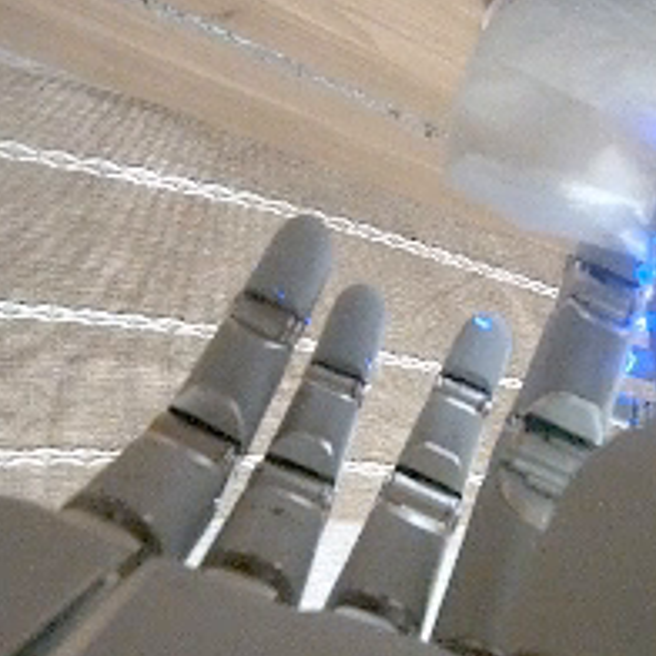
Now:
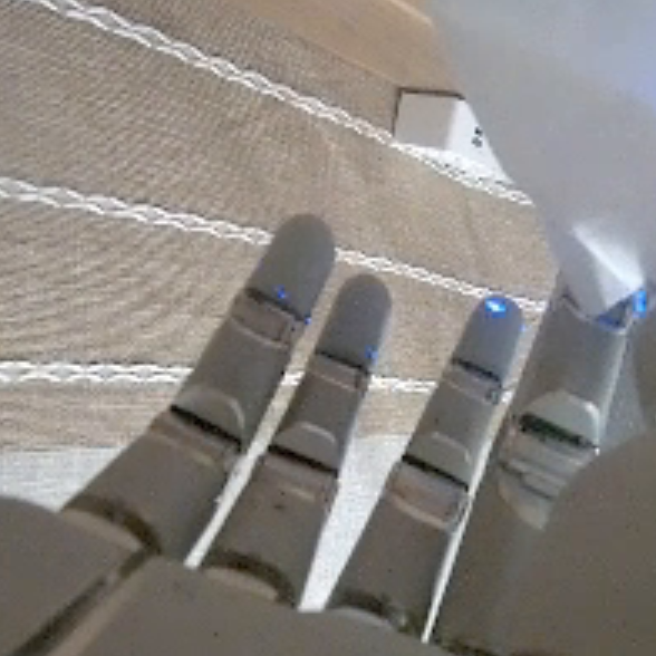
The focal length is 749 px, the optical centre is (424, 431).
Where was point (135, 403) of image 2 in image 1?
hidden
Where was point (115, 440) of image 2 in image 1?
hidden
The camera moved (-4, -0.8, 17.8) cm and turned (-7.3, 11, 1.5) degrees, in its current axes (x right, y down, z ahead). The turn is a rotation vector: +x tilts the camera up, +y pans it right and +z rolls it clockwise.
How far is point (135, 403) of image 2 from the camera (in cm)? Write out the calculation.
In image 1: hidden, so can't triangulate
Estimated depth ≈ 53.6 cm
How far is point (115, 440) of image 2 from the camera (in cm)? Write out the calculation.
In image 1: hidden, so can't triangulate
Estimated depth ≈ 53.4 cm
